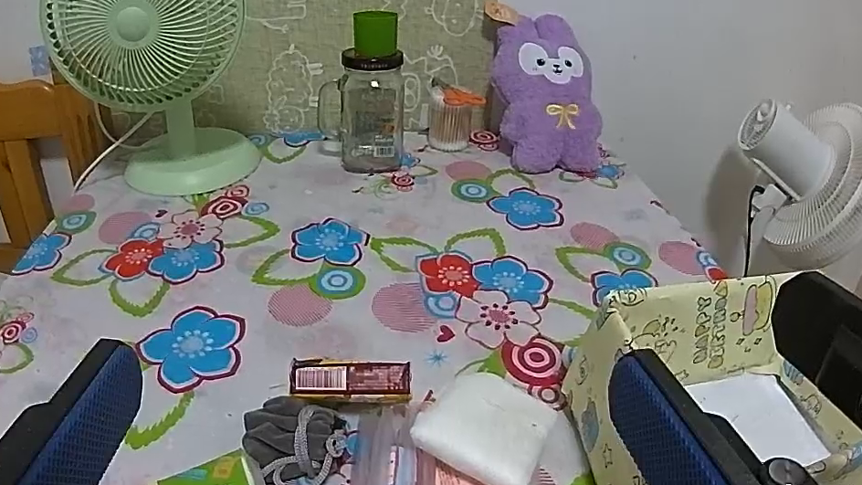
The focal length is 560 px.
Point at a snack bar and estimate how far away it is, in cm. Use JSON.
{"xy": [352, 378], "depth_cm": 32.2}
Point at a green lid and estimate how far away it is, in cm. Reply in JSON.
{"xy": [375, 34], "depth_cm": 62.1}
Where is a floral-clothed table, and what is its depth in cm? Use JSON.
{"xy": [274, 275], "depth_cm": 49.2}
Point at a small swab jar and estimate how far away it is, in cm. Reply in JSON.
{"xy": [448, 122], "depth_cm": 72.7}
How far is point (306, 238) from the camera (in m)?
0.548
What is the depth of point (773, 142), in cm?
67.9
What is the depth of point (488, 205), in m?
0.611
